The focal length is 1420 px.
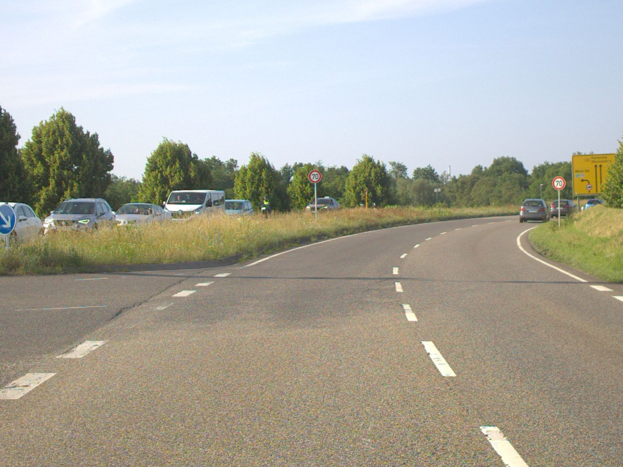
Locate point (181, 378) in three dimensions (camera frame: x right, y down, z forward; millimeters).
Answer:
(-1112, 1234, 12209)

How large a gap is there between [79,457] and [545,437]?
301 centimetres

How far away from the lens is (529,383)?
12.1m

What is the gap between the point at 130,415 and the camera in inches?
394

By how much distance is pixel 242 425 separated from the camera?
9.69 meters

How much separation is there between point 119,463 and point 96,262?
2103 cm

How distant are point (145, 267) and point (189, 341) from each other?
1460 centimetres

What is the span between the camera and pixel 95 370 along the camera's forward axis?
1267cm

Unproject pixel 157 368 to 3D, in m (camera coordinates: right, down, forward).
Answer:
(-1.38, 1.20, 12.77)

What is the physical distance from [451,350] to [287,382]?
3.17 m

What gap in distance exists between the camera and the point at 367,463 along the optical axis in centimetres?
841

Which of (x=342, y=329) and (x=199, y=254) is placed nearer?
(x=342, y=329)

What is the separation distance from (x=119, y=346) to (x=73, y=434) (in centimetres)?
555

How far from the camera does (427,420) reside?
10071 mm

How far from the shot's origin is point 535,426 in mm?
9861

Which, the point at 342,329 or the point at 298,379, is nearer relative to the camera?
the point at 298,379

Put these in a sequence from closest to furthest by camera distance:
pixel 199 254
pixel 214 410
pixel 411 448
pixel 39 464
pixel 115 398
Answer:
pixel 39 464 < pixel 411 448 < pixel 214 410 < pixel 115 398 < pixel 199 254

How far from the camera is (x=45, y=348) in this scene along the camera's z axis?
14609 millimetres

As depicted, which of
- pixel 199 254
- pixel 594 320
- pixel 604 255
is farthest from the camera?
pixel 604 255

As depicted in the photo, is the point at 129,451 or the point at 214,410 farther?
the point at 214,410

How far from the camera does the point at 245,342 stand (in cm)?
1532

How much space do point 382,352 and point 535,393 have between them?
3.24 metres

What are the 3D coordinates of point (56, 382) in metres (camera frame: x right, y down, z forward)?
(-2.13, 1.23, 11.87)
